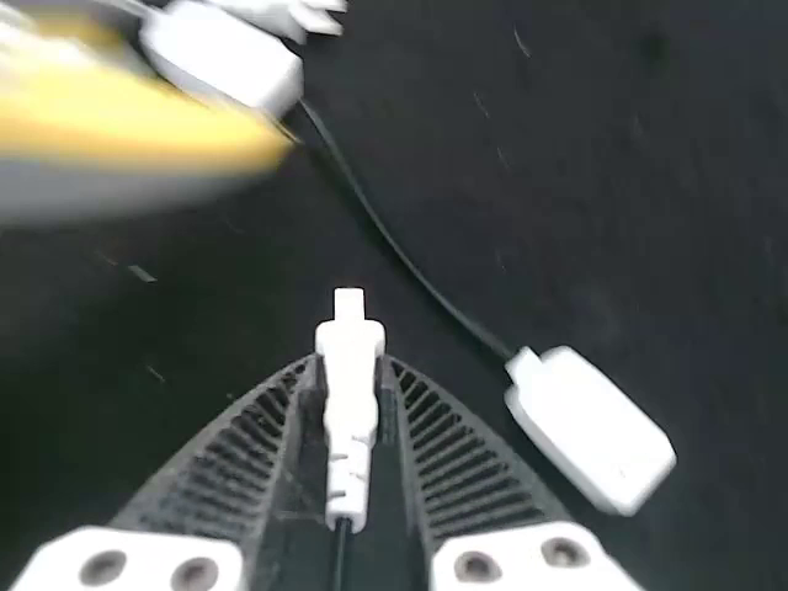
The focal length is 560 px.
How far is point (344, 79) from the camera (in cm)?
23.0
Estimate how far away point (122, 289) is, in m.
0.199
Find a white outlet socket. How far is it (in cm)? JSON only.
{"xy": [590, 424], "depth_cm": 18.7}
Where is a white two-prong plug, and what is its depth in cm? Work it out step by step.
Position in the image: (350, 406)
Endpoints: (324, 410), (378, 410)
Size in the image = 378 - 324 = 54 px
Actual size ≈ 1.1 cm
Depth = focal length · actual size / size in the image = 560 · 1.1 / 54 = 11.4 cm
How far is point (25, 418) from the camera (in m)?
0.185
